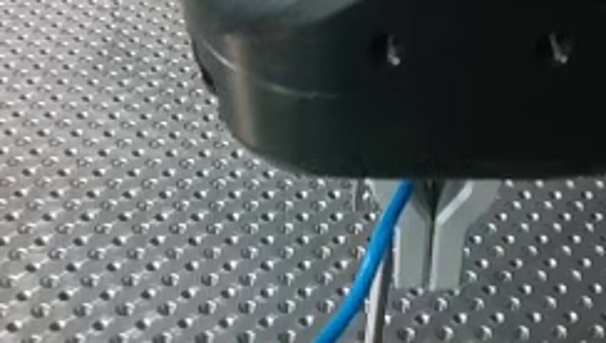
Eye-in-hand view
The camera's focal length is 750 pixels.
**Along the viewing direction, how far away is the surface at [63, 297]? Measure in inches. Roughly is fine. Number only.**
15

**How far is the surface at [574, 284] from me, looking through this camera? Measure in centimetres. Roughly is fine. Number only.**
40

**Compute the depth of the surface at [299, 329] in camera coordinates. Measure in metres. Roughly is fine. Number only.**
0.37

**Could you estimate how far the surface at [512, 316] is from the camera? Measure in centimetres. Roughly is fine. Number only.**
38

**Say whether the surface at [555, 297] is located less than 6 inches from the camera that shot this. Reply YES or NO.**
NO

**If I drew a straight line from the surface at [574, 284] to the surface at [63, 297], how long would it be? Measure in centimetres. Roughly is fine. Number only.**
27

